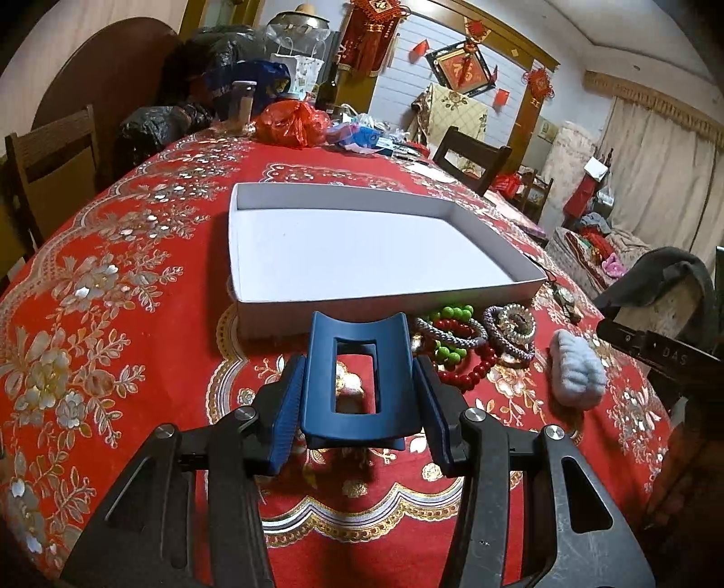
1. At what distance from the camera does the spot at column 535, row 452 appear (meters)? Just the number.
0.06
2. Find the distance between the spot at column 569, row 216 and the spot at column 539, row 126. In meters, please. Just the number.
1.25
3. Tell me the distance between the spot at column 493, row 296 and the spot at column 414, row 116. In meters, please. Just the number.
2.91
